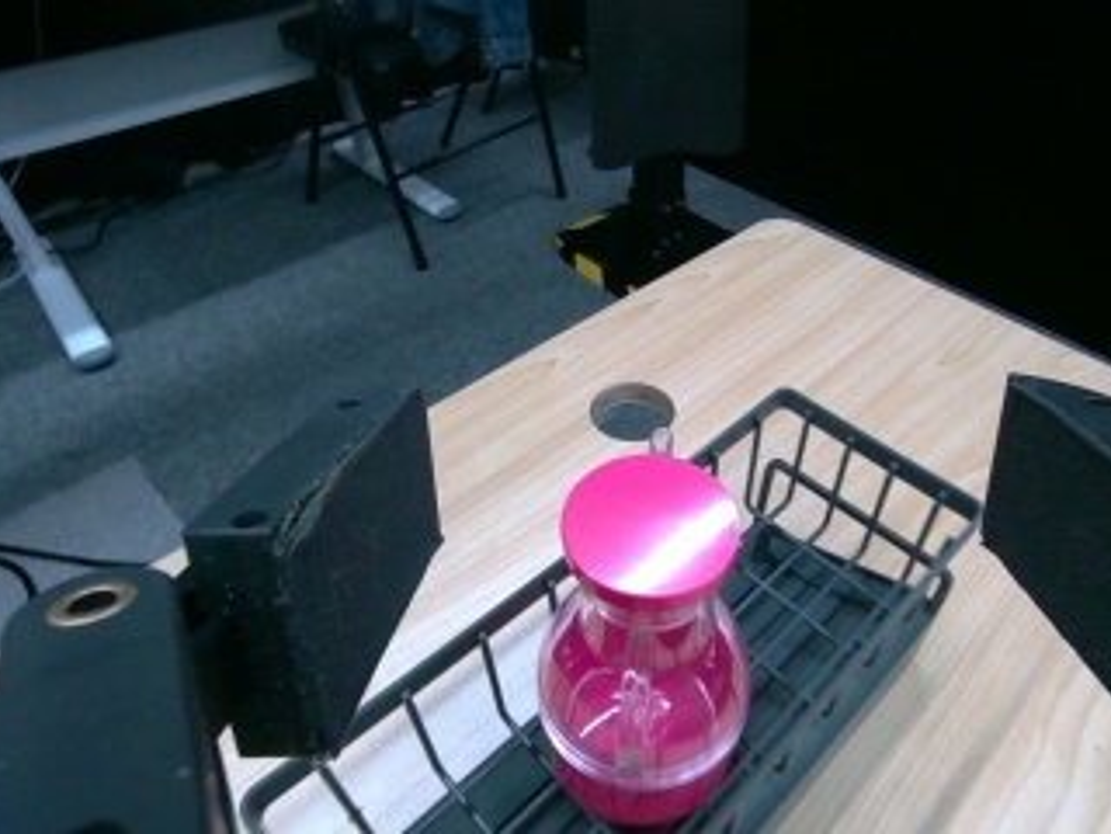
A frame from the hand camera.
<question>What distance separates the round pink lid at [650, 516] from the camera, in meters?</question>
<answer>Estimated at 0.180 m.</answer>
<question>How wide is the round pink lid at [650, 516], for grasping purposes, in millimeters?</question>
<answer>I'd estimate 41 mm.</answer>
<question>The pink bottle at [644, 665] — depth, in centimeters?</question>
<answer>The depth is 19.1 cm.</answer>
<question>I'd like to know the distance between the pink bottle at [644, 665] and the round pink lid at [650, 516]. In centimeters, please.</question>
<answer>Approximately 4.1 cm.</answer>
